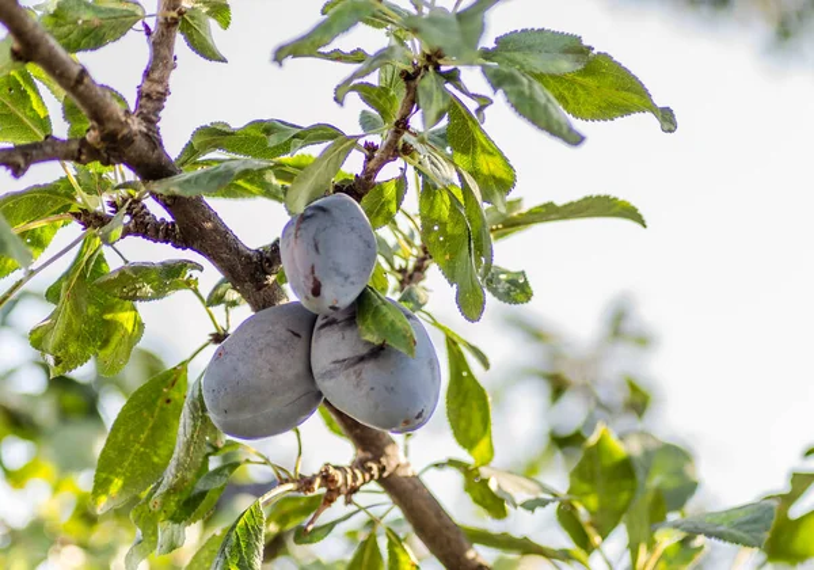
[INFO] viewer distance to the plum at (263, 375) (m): 0.42
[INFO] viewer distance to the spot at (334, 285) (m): 0.40
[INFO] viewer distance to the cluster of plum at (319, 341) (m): 0.42
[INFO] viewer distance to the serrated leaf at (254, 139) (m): 0.46
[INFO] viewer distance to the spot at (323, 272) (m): 0.40
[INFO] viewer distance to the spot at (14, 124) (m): 0.49
